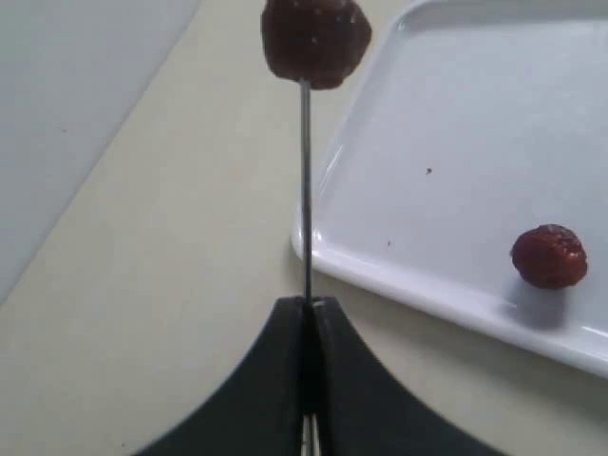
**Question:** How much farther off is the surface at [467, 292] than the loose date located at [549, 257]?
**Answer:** 3.3 centimeters.

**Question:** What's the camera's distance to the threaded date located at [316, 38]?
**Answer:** 9.2 centimeters.

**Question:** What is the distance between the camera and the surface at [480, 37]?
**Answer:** 28.2 centimeters.

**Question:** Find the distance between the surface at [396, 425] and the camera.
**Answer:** 6.6 centimeters.

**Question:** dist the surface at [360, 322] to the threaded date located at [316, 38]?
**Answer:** 17.5 centimeters.

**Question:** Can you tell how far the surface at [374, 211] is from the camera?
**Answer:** 26.4 centimeters.

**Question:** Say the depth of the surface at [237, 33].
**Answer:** 43.8 centimeters.

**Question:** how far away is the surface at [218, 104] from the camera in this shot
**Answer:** 39.9 centimeters.

